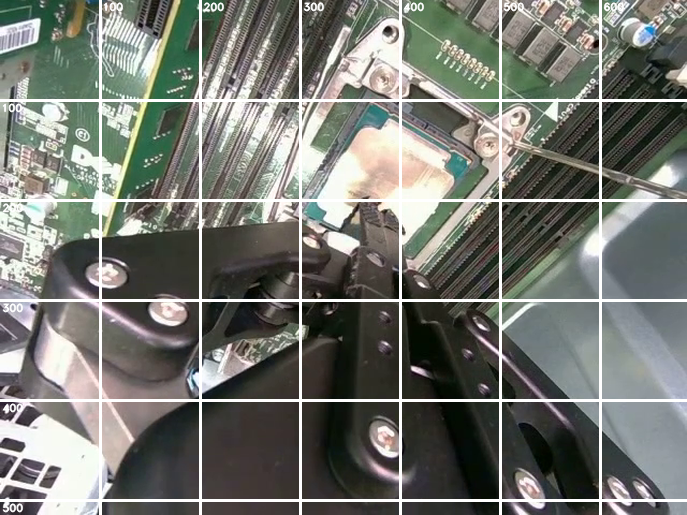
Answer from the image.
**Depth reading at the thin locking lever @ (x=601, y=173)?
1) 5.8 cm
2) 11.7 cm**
2)

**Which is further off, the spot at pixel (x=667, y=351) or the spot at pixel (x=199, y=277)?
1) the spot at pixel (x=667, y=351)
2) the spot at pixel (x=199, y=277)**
1)

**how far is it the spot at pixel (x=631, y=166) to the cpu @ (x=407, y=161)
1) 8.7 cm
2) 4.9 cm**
1)

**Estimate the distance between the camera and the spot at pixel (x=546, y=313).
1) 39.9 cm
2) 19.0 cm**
2)

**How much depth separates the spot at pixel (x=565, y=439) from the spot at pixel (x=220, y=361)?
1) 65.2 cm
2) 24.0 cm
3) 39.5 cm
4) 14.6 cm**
4)

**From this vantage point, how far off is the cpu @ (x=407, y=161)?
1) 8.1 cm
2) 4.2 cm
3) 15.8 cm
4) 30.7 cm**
3)

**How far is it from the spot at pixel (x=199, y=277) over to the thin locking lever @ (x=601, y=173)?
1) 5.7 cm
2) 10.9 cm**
2)

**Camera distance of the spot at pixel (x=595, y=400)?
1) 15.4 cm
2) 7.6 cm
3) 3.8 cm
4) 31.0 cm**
1)

